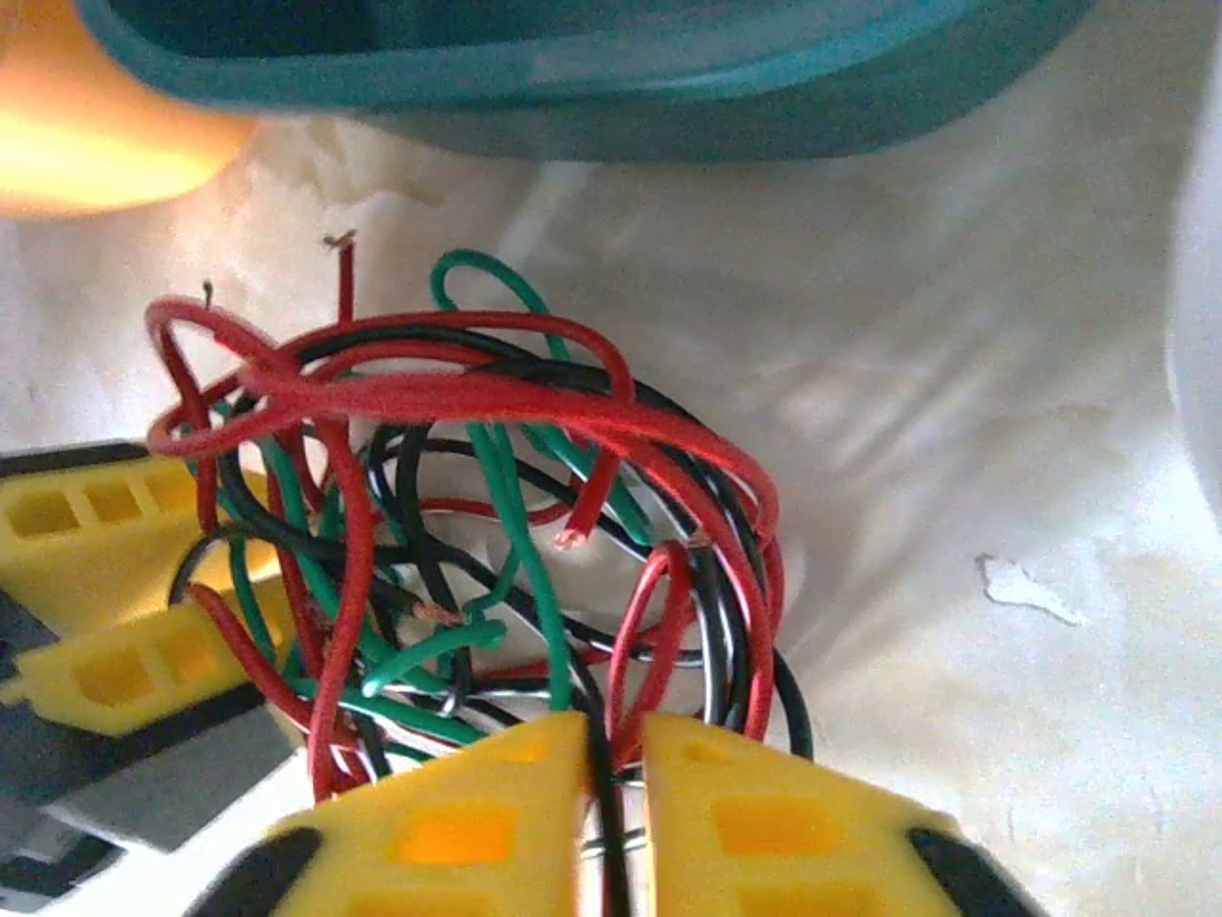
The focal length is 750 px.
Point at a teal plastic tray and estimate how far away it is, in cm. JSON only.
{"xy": [493, 77], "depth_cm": 8.6}
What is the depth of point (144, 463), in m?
0.16
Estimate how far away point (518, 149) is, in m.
0.15
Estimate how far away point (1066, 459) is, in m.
0.12
